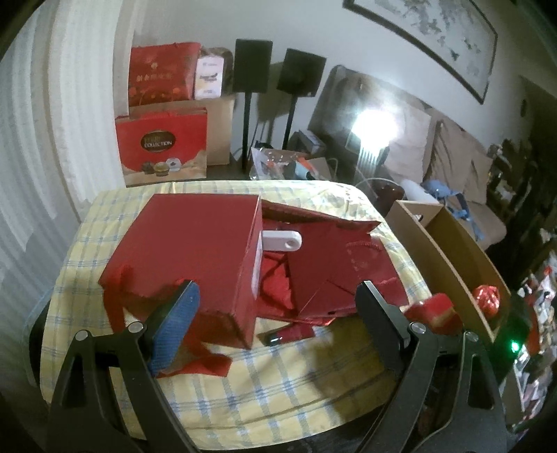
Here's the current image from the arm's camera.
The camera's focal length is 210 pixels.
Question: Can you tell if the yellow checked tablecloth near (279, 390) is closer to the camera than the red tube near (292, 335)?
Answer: yes

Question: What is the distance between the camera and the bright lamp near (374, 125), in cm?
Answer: Roughly 62.6 cm from the viewpoint.

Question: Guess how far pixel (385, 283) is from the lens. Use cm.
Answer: About 25.6 cm from the camera.

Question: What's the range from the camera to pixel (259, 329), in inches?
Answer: The depth is 8.5 in.

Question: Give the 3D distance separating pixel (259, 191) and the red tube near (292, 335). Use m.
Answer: Best guess: 0.268 m.

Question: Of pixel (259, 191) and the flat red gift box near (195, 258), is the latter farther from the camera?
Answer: no

